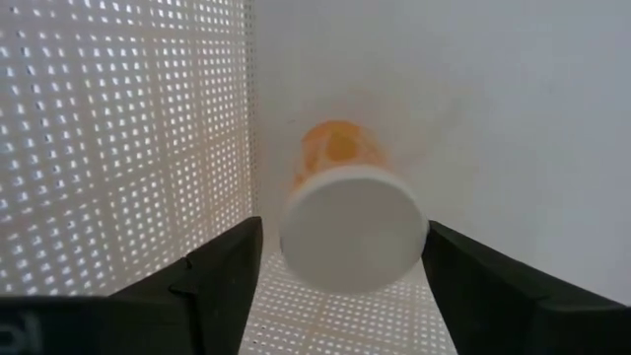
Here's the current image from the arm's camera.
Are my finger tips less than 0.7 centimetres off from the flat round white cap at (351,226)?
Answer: no
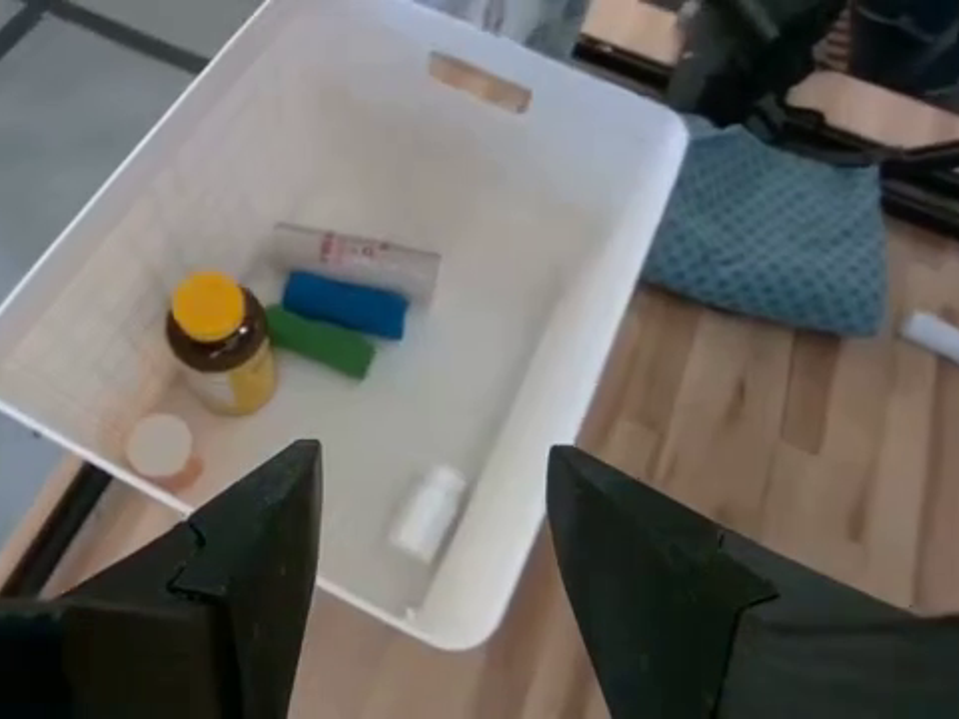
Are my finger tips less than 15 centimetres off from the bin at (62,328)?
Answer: no
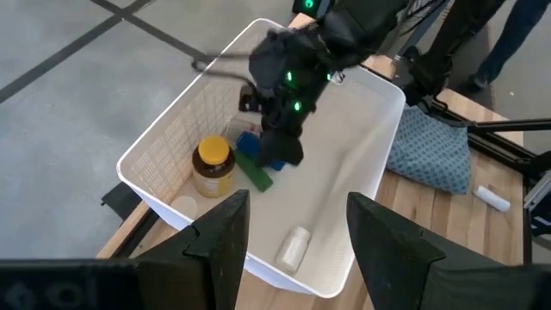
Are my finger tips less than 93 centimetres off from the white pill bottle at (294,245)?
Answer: yes
